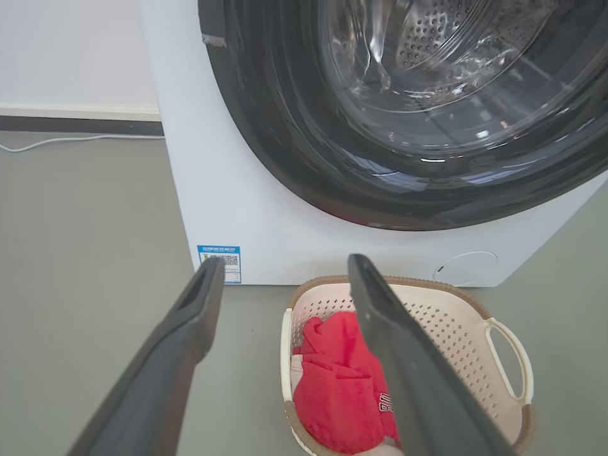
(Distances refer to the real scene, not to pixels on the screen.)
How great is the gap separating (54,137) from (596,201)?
4.950 ft

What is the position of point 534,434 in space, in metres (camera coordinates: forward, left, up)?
(0.473, -0.351, -0.315)

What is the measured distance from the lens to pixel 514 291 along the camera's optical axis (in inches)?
25.29

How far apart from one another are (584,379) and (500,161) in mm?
463

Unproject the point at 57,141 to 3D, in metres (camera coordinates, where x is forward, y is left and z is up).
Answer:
(0.783, 0.672, 0.236)

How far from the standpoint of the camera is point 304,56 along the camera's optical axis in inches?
11.08

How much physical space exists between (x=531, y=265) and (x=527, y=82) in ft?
1.637

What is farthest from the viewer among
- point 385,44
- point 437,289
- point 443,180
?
point 437,289

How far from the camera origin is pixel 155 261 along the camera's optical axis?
0.592 metres

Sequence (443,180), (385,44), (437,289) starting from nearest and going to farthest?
(385,44) → (443,180) → (437,289)

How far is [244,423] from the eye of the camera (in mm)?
439

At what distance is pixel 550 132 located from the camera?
33.7cm

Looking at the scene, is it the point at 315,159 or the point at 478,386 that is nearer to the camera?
the point at 315,159

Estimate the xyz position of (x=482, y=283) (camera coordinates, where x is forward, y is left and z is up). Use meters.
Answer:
(0.616, -0.348, -0.108)

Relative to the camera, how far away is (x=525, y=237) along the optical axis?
51.3 centimetres

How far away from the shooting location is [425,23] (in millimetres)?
292

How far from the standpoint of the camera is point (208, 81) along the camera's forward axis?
0.286 metres

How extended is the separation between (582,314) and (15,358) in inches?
40.54

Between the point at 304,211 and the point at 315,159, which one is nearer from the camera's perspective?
the point at 315,159

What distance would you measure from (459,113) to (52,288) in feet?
2.308

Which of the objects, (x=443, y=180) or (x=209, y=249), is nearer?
(x=443, y=180)

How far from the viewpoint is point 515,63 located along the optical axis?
0.327 meters

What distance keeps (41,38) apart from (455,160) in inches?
33.30
